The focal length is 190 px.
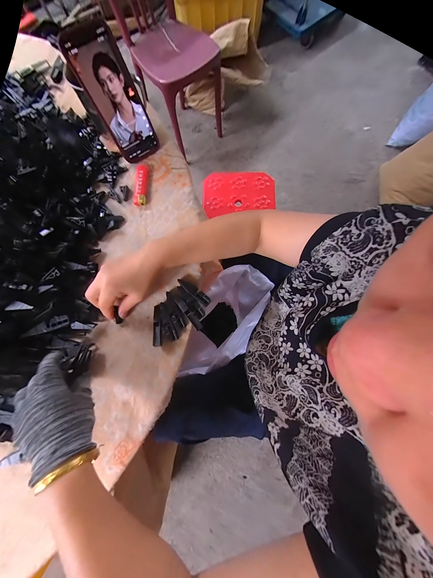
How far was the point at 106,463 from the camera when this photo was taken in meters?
0.282

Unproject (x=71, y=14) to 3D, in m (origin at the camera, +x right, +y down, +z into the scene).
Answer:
(-0.793, -1.499, 1.061)

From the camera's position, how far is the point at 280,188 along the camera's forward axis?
117.7 centimetres

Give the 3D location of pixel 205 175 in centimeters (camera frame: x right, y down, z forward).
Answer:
(-6.6, -65.4, 111.6)

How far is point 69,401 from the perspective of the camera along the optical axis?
23.1 cm

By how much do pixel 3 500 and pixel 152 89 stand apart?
5.044ft

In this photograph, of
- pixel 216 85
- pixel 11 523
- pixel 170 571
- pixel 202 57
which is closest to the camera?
pixel 170 571

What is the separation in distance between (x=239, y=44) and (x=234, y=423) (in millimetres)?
1242

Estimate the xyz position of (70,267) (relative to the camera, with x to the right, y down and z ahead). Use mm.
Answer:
(-239, -35, 316)

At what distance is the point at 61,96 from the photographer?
0.404m

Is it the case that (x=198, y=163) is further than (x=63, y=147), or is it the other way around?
(x=198, y=163)

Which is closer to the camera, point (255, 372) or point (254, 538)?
point (255, 372)

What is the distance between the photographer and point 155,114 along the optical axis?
1.270 ft

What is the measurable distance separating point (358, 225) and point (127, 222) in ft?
1.185

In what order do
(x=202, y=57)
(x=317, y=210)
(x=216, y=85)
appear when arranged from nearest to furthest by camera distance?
(x=202, y=57)
(x=216, y=85)
(x=317, y=210)

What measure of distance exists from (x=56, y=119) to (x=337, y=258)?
0.553 metres

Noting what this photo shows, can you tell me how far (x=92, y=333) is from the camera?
321 millimetres

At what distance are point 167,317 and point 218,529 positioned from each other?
1183mm

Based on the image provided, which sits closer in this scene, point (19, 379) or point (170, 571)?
point (170, 571)

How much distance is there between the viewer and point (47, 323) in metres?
0.290

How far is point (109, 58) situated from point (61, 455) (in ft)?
1.673

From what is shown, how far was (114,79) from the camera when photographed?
11.61 inches

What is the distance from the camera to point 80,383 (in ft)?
0.896
